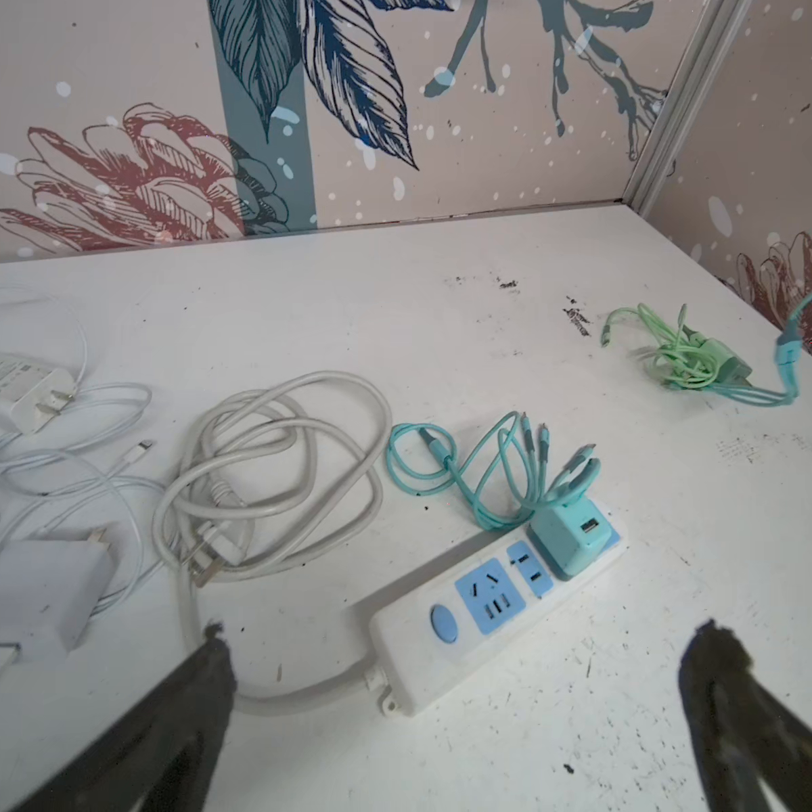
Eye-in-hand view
If the teal charger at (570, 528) were pushed directly away from the centre of the photo, which way would it move in the image, left or right?
right
A crop window starts centred on the image; to move it farther from the teal charger, should it slide right or left?
left
